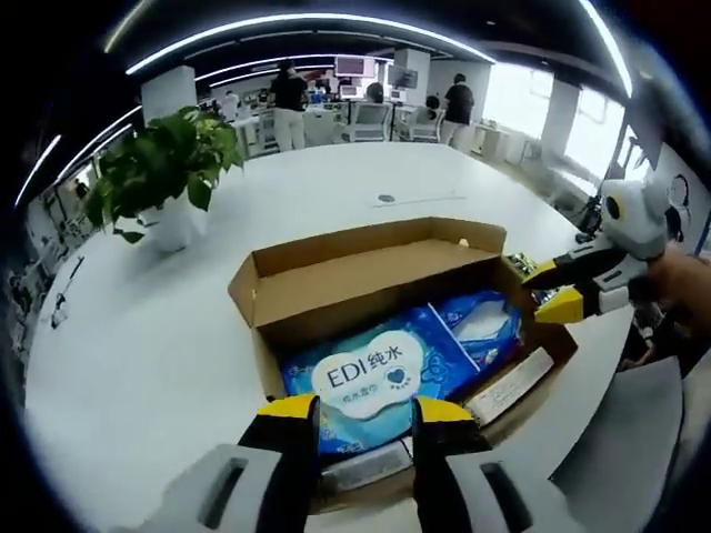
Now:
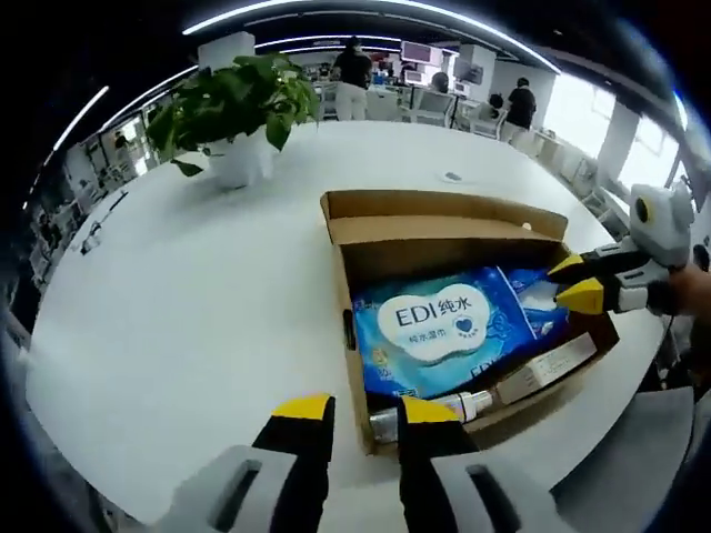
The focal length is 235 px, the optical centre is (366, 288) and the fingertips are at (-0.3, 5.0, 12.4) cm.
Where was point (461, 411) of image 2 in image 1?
[406, 455]
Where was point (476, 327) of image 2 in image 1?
[408, 376]
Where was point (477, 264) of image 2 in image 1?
[407, 305]
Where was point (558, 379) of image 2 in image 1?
[505, 411]
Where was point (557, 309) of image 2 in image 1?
[501, 333]
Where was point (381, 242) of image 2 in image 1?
[300, 314]
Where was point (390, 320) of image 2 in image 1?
[323, 382]
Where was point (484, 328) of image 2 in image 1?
[418, 374]
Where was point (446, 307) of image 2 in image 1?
[375, 360]
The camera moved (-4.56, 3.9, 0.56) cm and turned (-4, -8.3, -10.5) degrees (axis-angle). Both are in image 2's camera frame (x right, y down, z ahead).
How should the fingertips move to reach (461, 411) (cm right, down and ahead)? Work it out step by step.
In image 1: (406, 455)
Lens distortion: too large to triangulate
Depth ≈ 16.3 cm
Right of the camera ≈ 7.8 cm
Down from the camera ≈ 10.1 cm
Offset = (right, down, depth) - fingertips = (7.8, 10.1, 16.3) - (-0.3, 5.0, 12.4) = (8.1, 5.1, 3.9) cm
Between the fingers? no
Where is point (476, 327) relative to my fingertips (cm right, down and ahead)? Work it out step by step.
In image 1: (408, 376)
Lens distortion: too large to triangulate
Depth ≈ 19.6 cm
Right of the camera ≈ 10.0 cm
Down from the camera ≈ 3.6 cm
Offset = (right, down, depth) - fingertips = (10.0, 3.6, 19.6) - (-0.3, 5.0, 12.4) = (10.3, -1.4, 7.2) cm
Between the fingers? no
